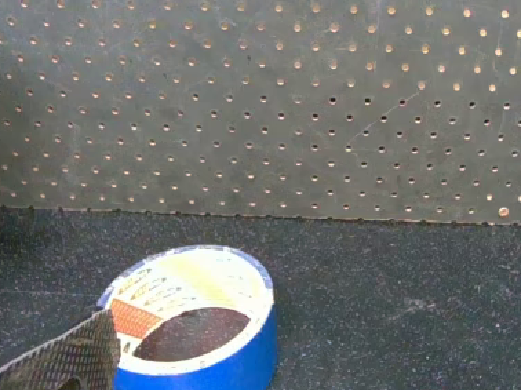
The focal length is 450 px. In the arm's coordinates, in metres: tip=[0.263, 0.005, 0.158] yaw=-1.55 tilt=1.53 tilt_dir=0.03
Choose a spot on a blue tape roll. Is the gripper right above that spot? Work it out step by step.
Blue tape roll: pixel (195, 330)
Going straight down, the gripper lands: below the image
Error right in the image ~ -0.085 m
Error up in the image ~ 0.122 m
Image right, in the arm's axes = (cos(yaw), sin(yaw)) = (cos(-1.55), sin(-1.55)) = (0.021, -1.000)
Image up, in the arm's axes = (-sin(yaw), cos(yaw)) = (1.000, 0.021)
Move = error right * image right + error up * image up = -0.085 * (0.021, -1.000) + 0.122 * (1.000, 0.021) = (0.120, 0.088) m
Goal = tip + move = (0.263, 0.005) + (0.120, 0.088) = (0.383, 0.093) m
Distance to move = sqrt(0.120**2 + 0.088**2) = 0.149 m
Lined up (within 0.02 m)? 0.149 >= 0.02, so no
